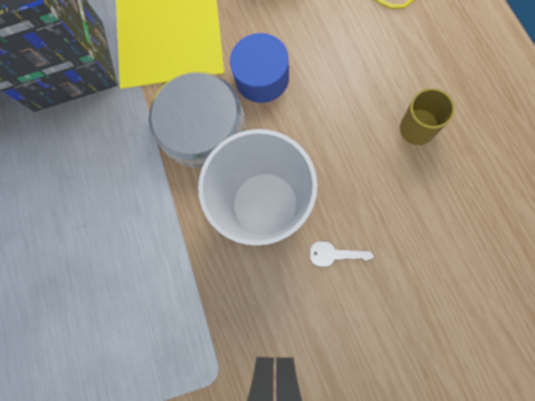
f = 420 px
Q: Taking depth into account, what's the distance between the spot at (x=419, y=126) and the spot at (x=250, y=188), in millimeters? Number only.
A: 156
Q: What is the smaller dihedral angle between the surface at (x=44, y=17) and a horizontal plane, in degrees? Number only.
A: 90
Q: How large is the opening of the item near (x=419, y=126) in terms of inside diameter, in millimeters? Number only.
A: 32
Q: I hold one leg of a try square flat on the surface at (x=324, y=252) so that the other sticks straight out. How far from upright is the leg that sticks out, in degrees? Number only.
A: 0
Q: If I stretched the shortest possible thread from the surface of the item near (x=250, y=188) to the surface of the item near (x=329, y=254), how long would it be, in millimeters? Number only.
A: 25
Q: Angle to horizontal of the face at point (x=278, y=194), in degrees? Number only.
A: 0
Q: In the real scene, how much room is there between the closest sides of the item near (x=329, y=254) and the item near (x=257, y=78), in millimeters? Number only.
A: 144
